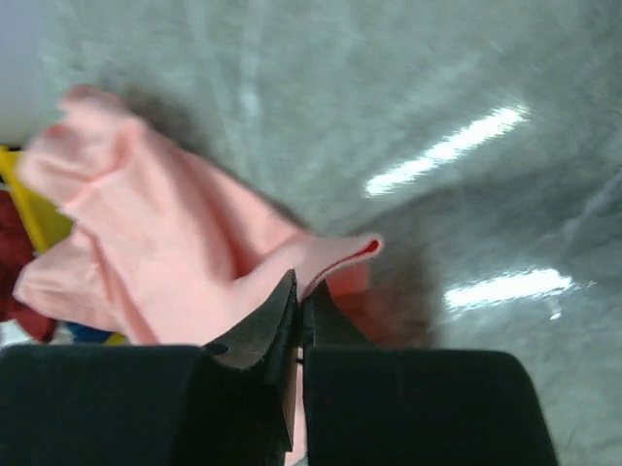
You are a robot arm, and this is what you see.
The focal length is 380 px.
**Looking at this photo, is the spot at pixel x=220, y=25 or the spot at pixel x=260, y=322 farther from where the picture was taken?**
The spot at pixel x=220, y=25.

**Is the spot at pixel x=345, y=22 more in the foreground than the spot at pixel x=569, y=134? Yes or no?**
No.

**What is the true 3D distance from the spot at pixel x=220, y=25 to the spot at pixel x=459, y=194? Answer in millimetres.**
Roughly 171 millimeters.

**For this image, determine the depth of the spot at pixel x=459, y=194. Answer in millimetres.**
Roughly 155 millimeters.

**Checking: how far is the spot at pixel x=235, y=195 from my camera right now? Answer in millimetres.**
Roughly 264 millimeters.

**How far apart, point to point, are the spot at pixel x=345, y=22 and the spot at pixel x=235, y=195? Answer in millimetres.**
Roughly 137 millimeters.

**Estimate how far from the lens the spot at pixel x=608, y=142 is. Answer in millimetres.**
Roughly 116 millimeters.

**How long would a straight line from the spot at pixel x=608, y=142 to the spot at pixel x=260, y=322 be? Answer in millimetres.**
Roughly 117 millimeters.

